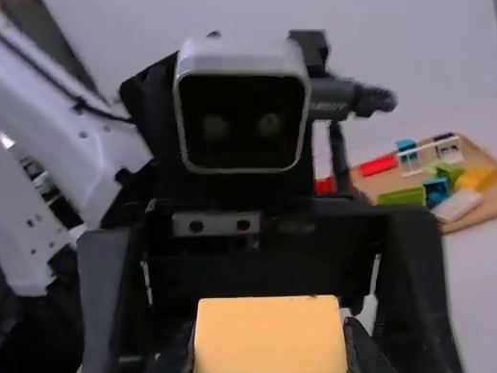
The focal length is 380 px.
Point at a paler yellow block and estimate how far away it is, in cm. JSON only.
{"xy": [271, 368], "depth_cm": 7.6}
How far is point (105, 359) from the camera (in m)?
0.105
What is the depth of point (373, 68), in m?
0.756
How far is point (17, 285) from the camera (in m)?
0.366
